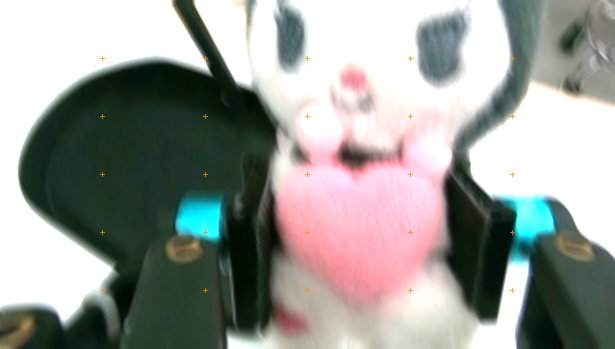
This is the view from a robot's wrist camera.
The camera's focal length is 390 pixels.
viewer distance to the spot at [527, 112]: 30.4 centimetres.
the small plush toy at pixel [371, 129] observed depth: 8.2 centimetres.
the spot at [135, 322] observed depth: 5.3 centimetres.
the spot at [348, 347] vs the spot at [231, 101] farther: The spot at [231, 101].
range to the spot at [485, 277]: 7.8 centimetres.
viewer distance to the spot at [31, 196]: 29.1 centimetres.
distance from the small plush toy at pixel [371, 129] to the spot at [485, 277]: 3.7 centimetres.
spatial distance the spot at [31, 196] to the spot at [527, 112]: 38.1 centimetres.
